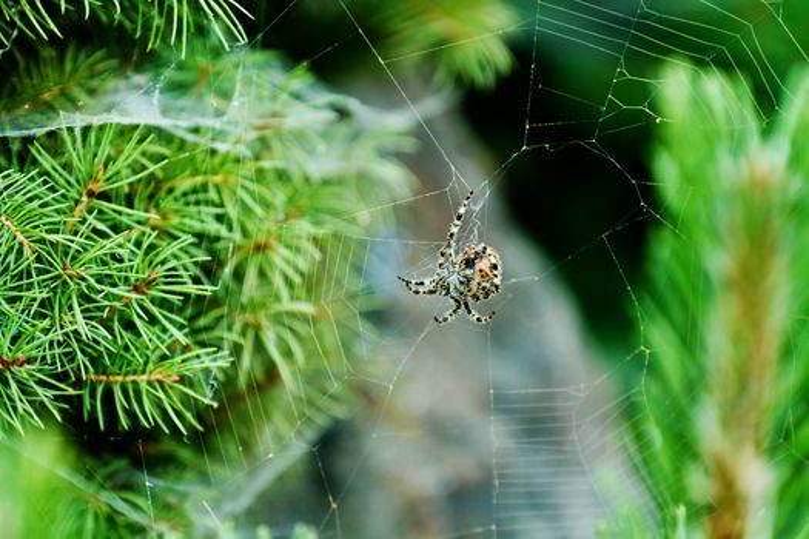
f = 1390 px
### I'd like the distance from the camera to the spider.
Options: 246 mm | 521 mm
246 mm

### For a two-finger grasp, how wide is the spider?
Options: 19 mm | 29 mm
19 mm

